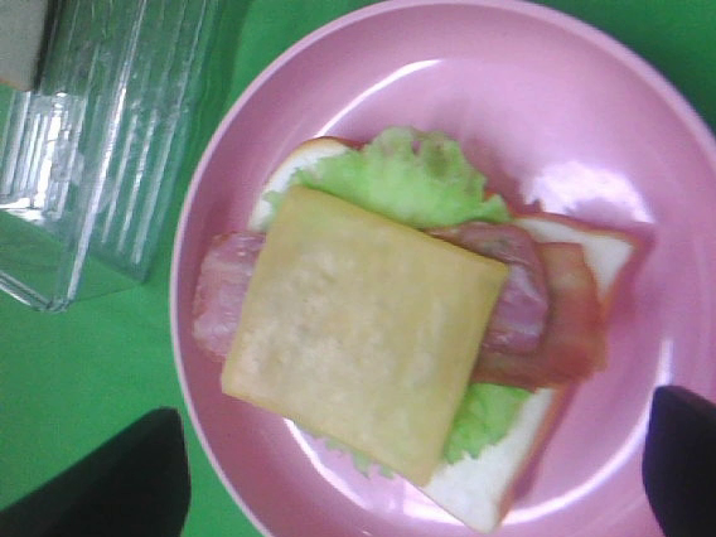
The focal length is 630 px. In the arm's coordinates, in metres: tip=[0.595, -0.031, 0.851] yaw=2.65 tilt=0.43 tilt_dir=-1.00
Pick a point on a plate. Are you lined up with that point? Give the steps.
Plate: pixel (572, 126)
Where the gripper would land: (494, 343)
Offset right in the picture ≈ 0.016 m
Offset up in the picture ≈ 0.067 m
Picture right, in the arm's axes = (cos(yaw), sin(yaw)) = (cos(2.65), sin(2.65)) = (-0.882, 0.472)
Picture up, in the arm's axes = (-sin(yaw), cos(yaw)) = (-0.472, -0.882)
Move = offset right · picture right + offset up · picture up = 0.016 · (-0.882, 0.472) + 0.067 · (-0.472, -0.882) = (-0.046, -0.052) m
Target = tip + move = (0.595, -0.031) + (-0.046, -0.052) = (0.549, -0.083) m
Distance to move = √((-0.046)² + (-0.052)²) = 0.069 m
Lined up (within 0.02 m)? 0.069 ≥ 0.02, so no
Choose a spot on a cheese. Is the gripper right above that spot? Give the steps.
Cheese: pixel (366, 315)
Where the gripper would land: (494, 343)
Offset right in the picture ≈ -0.048 m
Offset up in the picture ≈ 0.001 m
Picture right, in the arm's axes = (cos(yaw), sin(yaw)) = (cos(2.65), sin(2.65)) = (-0.882, 0.472)
Picture up, in the arm's axes = (-sin(yaw), cos(yaw)) = (-0.472, -0.882)
Move = offset right · picture right + offset up · picture up = -0.048 · (-0.882, 0.472) + 0.001 · (-0.472, -0.882) = (0.042, -0.024) m
Target = tip + move = (0.595, -0.031) + (0.042, -0.024) = (0.637, -0.055) m
Distance to move = √(0.042² + (-0.024)²) = 0.048 m
Lined up (within 0.02 m)? 0.048 ≥ 0.02, so no
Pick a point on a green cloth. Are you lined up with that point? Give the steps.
Green cloth: pixel (88, 368)
Where the gripper would land: (494, 343)
Offset right in the picture ≈ -0.217 m
Offset up in the picture ≈ -0.048 m
Picture right, in the arm's axes = (cos(yaw), sin(yaw)) = (cos(2.65), sin(2.65)) = (-0.882, 0.472)
Picture up, in the arm's axes = (-sin(yaw), cos(yaw)) = (-0.472, -0.882)
Move = offset right · picture right + offset up · picture up = -0.217 · (-0.882, 0.472) + (-0.048) · (-0.472, -0.882) = (0.214, -0.060) m
Target = tip + move = (0.595, -0.031) + (0.214, -0.060) = (0.809, -0.091) m
Distance to move = √(0.214² + (-0.060)²) = 0.222 m
Lined up (within 0.02 m)? 0.222 ≥ 0.02, so no
